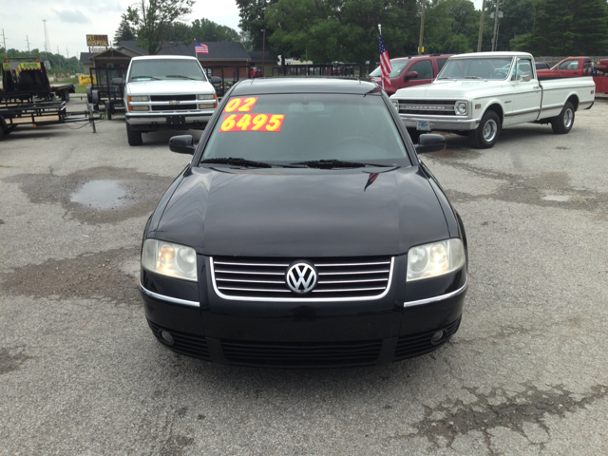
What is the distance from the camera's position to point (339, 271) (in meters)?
2.59

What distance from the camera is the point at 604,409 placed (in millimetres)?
2750

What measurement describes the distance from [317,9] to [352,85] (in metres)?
51.3

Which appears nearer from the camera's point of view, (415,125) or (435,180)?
(435,180)

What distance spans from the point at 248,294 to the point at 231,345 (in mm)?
302

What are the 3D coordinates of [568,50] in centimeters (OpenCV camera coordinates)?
(2453, -1643, 4959)

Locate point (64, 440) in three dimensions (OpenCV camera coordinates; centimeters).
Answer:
(-114, 101, 254)

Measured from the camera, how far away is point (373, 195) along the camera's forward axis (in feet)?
10.2

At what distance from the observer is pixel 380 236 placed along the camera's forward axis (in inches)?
107

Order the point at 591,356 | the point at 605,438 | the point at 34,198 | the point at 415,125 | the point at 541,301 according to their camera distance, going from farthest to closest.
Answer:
the point at 415,125 > the point at 34,198 > the point at 541,301 > the point at 591,356 > the point at 605,438

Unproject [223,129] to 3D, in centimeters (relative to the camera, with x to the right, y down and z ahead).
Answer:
(-61, -75, 408)

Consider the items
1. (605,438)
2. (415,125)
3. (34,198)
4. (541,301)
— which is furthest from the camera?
(415,125)

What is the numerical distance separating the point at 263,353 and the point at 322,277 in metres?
0.50

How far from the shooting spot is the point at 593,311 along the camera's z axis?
3926 millimetres

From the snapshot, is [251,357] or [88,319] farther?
[88,319]

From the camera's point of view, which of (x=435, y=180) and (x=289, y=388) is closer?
(x=289, y=388)

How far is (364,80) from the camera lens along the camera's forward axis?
501 cm

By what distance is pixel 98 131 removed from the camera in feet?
51.6

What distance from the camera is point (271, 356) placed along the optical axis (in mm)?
2686

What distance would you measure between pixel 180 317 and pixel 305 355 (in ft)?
2.15

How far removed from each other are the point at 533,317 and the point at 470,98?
7.65 metres

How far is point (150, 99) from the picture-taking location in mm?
11898

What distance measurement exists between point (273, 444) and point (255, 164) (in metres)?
1.86
